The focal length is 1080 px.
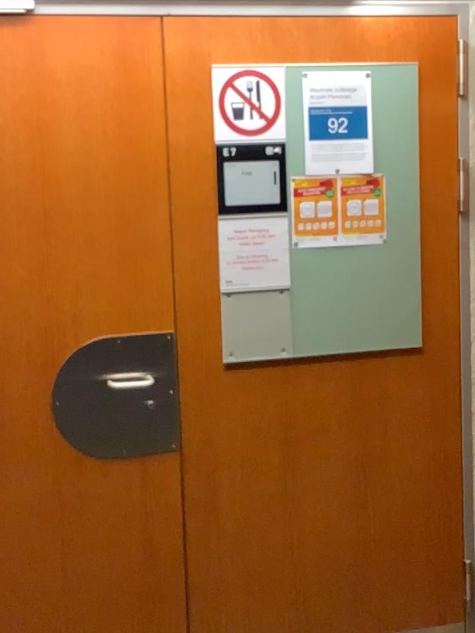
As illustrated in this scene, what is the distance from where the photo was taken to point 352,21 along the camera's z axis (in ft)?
10.2

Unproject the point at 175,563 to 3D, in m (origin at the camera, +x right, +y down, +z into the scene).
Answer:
(-0.18, 0.72, 3.22)

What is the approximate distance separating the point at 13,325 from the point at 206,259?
0.57 m

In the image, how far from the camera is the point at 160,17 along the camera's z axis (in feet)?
9.74

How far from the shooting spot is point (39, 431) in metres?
3.06

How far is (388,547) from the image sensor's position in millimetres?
3386

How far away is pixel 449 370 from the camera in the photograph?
11.1ft

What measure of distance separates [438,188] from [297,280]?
1.73ft

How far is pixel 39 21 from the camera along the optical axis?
2898 millimetres

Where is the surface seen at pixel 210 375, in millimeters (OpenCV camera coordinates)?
(-76, 173, 3165)

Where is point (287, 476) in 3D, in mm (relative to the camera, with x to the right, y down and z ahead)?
(150, 482, 3268)

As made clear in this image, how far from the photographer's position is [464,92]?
3250mm

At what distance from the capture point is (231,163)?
122 inches

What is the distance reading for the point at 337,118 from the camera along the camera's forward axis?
3.15 m
